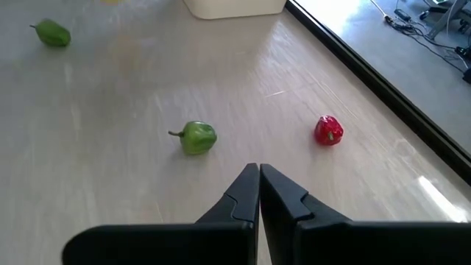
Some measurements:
Left or right: which way does the fruit at (199, 137) travel to reach the red pepper in this shot?
A. right
B. left
A.
Is the red pepper narrow enough for the fingers, given they open to 7.1 centimetres?
A. No
B. Yes
B.
